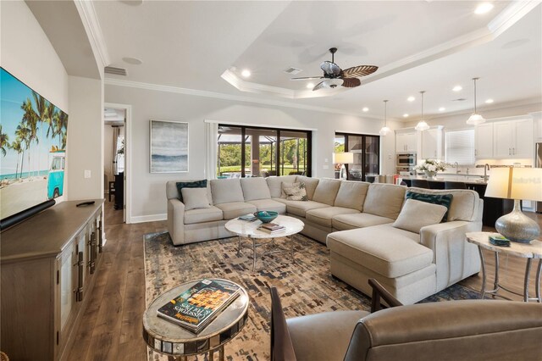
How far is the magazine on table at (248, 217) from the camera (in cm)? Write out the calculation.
Opposite edges: (238, 219), (256, 216)
True size ≈ 24.6 cm
Apparent size = √((256 - 238)² + (219 - 216)²) = 18 px
Focal length ≈ 250 px
Depth = focal length · true size / apparent size = 250 · 24.6 / 18 = 341.7 cm
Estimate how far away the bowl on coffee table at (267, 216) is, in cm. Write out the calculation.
Opposite edges: (254, 215), (278, 215)
True size ≈ 30.8 cm
Apparent size = 278 - 254 = 24 px
Depth = focal length · true size / apparent size = 250 · 30.8 / 24 = 320.8 cm
